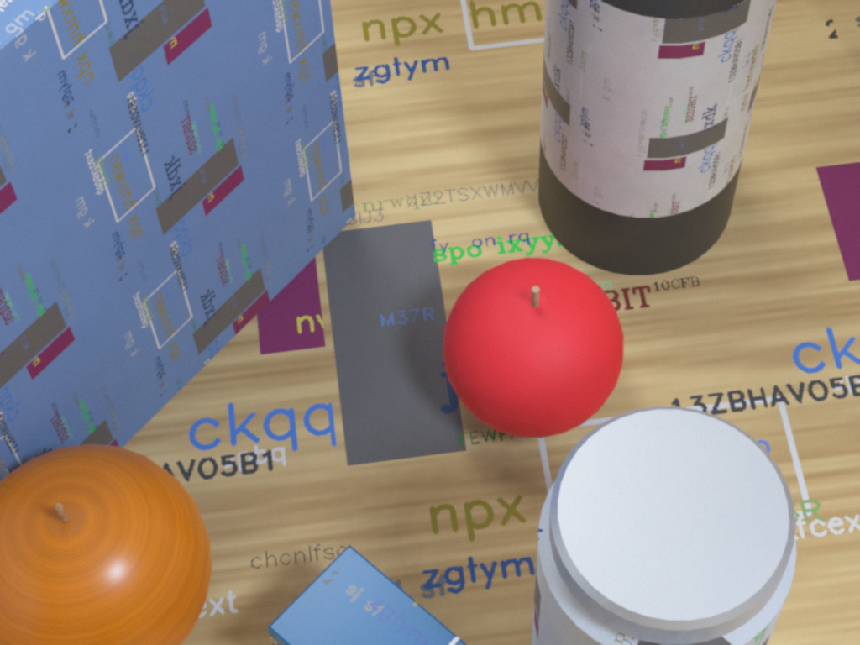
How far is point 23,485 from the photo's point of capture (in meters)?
0.557

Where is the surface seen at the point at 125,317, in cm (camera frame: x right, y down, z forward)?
(-10.2, -0.2, 58.7)

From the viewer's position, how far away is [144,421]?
0.642 meters

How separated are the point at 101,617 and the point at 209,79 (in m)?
0.170

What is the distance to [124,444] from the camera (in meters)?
0.639

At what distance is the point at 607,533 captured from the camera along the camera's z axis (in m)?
0.473

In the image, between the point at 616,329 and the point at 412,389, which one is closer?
the point at 616,329

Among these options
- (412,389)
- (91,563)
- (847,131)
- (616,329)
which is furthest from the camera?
(847,131)

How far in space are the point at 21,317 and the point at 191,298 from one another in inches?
3.58

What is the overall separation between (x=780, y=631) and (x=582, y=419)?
9.8 cm

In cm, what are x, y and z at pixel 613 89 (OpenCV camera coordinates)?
(6.0, -7.7, 57.8)

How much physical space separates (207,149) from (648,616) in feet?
0.703

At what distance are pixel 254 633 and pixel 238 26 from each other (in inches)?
8.16

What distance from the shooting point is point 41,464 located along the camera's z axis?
56.3 cm

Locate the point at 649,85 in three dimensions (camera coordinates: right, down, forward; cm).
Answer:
(7.1, -7.7, 57.0)

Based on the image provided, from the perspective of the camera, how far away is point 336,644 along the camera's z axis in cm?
55.4

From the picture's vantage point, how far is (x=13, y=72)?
466mm

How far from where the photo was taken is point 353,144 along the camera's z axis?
706 millimetres

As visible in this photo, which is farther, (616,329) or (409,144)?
(409,144)

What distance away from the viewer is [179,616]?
55.9cm

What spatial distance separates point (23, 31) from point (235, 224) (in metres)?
0.163

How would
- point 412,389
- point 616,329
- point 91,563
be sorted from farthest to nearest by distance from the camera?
1. point 412,389
2. point 616,329
3. point 91,563
